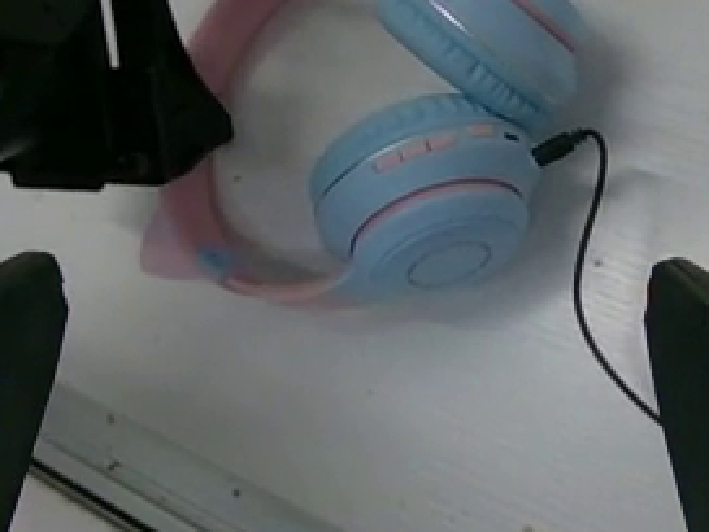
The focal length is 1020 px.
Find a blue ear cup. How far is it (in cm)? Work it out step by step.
Location: (422, 193)
Edge pixels: (314, 214), (539, 173)
Apparent span = sqrt((539 - 314)^2 + (214 - 173)^2) = 229 px
Real span: about 8.6 cm
Distance = focal length * real span / apparent span = 1020 * 8.6 / 229 = 38.3 cm
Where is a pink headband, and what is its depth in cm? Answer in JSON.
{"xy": [190, 240], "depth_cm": 47.0}
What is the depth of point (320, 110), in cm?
48.2
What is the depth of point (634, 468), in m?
0.372
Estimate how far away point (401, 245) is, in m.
0.368
